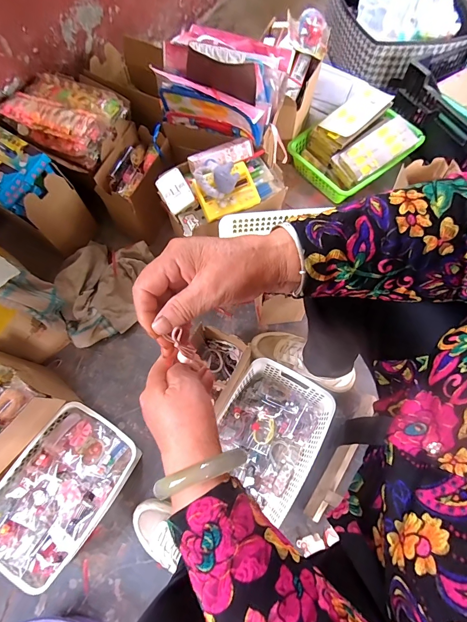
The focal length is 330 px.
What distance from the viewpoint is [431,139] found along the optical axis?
37.85 inches

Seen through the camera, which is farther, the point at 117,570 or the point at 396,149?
the point at 396,149

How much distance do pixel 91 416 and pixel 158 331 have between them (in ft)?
1.646

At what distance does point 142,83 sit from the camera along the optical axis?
98.8 centimetres

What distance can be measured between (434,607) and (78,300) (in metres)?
0.779

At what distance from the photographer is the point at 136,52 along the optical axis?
3.112 ft

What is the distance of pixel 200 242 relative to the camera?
0.251m

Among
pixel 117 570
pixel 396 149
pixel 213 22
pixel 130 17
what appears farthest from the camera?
pixel 213 22

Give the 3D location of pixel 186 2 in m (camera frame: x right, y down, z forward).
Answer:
(-0.170, -1.079, 1.244)

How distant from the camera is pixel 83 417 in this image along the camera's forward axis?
65.8 cm

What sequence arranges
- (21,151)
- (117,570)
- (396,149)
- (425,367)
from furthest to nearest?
1. (396,149)
2. (21,151)
3. (117,570)
4. (425,367)

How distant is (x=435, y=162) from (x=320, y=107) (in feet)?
1.638

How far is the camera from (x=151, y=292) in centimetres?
25.2

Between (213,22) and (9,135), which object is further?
(213,22)

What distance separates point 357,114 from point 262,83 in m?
0.353

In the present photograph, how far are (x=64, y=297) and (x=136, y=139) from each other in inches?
17.48

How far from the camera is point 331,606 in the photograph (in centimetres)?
20.7

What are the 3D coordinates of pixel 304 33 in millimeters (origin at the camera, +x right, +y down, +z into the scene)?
(169, -657, 842)

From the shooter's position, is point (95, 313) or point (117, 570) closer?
point (117, 570)

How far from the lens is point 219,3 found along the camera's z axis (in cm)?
137.5

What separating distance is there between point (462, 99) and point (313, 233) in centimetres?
100.2

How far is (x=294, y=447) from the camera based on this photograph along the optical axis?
2.185ft

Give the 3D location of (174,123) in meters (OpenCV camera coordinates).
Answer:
(-0.135, -0.421, 0.777)
